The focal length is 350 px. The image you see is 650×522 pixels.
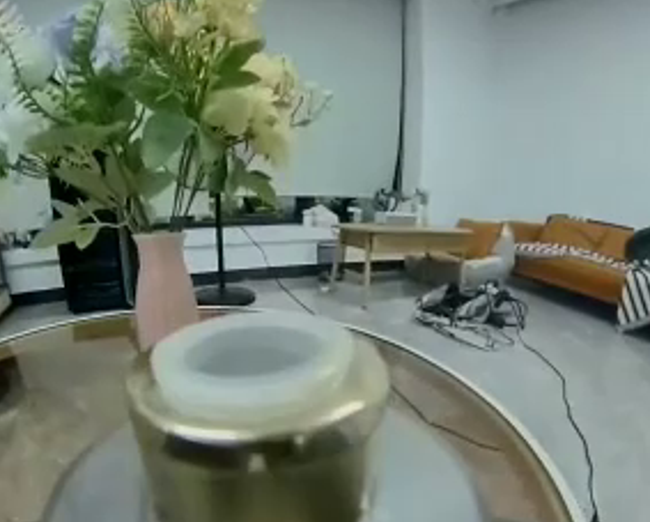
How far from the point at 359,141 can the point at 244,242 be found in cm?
136.0

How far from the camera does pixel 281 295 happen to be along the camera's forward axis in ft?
7.326

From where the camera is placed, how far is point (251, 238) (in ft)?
8.226

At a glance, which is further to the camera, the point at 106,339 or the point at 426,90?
the point at 426,90

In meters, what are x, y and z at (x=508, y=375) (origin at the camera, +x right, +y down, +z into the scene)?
(0.741, 0.421, 1.284)

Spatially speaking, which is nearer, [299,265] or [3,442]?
[3,442]

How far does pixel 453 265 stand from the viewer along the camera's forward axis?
2.518m

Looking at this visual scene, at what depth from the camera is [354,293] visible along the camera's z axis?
2.350 m

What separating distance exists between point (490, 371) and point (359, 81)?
2540mm

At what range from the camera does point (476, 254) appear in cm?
263.9

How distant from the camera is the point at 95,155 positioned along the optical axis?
222 millimetres

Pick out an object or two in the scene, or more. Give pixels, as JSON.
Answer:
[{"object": "container", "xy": [256, 447]}]

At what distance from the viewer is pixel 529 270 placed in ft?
8.587

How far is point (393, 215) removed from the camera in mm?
2365

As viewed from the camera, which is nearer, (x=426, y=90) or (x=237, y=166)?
(x=237, y=166)

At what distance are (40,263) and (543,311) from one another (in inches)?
129.41

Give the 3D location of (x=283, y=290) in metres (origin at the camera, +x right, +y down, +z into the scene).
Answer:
(-0.275, 0.198, 2.335)

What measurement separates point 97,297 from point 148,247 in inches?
72.99
